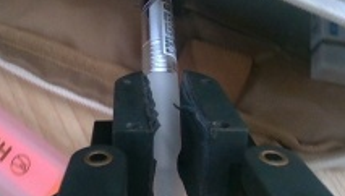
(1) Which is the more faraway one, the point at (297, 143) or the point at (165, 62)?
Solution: The point at (297, 143)
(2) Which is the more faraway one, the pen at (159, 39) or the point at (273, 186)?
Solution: The pen at (159, 39)
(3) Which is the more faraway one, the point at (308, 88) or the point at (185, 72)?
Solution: The point at (308, 88)
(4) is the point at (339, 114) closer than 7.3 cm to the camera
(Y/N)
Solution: N
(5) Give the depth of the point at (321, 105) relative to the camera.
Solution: Approx. 13.6 cm
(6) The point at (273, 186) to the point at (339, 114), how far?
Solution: Approx. 8.4 cm
